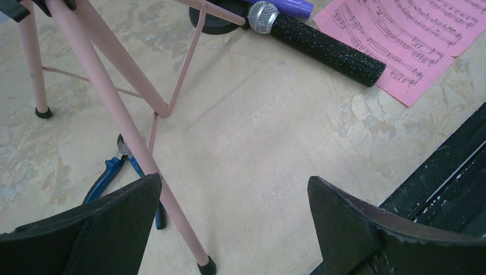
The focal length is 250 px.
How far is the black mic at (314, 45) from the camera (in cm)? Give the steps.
Real size ≈ 3.9 cm
Edge pixels: (309, 55), (321, 32)
Size in the image = √((321 - 309)² + (55 - 32)²) = 26 px
Distance from the camera = focal length · real size / size in the image = 250 · 3.9 / 26 = 37.5 cm
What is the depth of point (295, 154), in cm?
35.8
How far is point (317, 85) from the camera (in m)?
0.396
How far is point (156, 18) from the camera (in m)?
0.469
